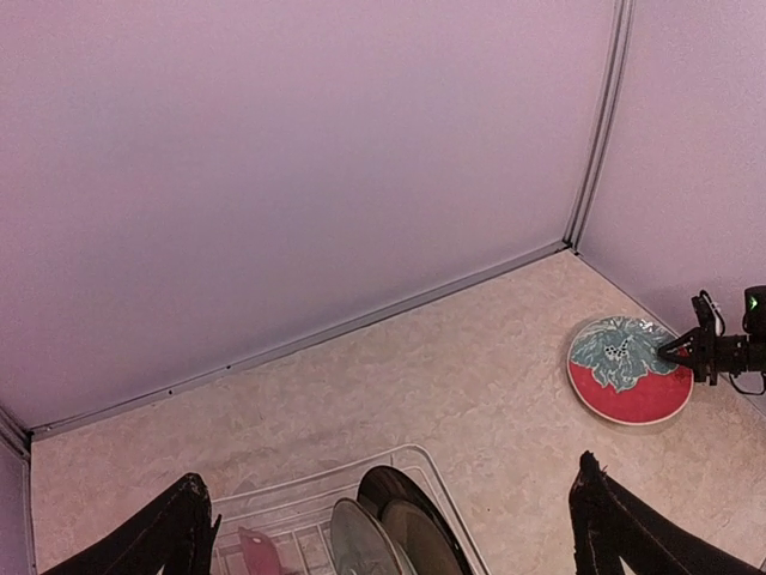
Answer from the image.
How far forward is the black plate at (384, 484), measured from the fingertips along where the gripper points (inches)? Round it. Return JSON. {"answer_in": 6}
